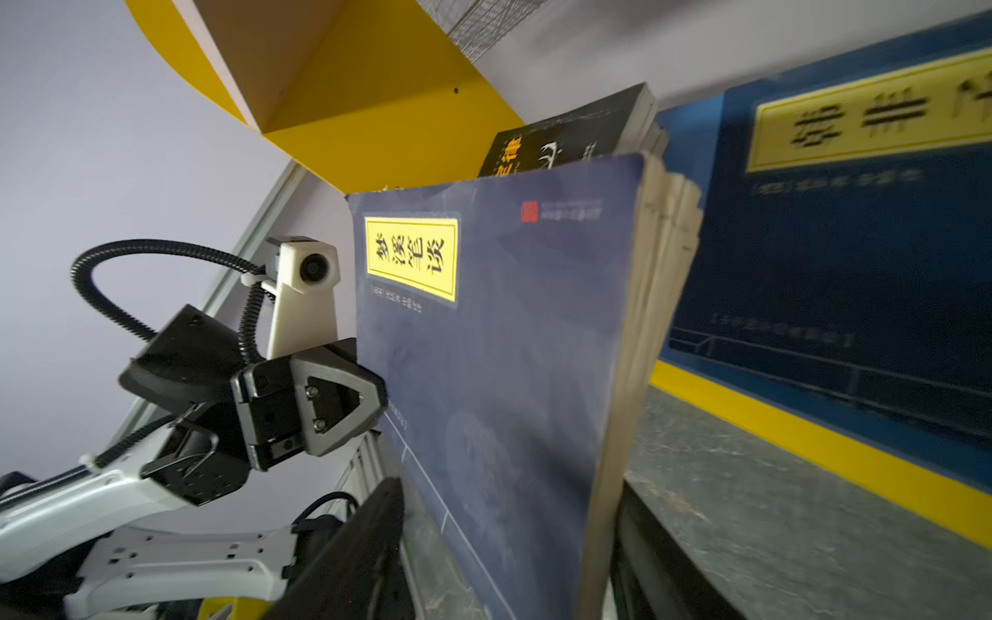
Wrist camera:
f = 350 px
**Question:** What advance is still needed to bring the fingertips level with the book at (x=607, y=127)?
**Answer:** approximately 0.235 m

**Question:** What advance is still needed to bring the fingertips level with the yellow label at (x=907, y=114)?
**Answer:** approximately 0.077 m

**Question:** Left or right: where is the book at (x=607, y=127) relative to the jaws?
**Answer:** right

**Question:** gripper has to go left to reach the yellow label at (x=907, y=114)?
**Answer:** no

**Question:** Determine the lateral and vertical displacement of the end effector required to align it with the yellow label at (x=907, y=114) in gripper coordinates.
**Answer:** right: 0.148 m; up: 0.087 m

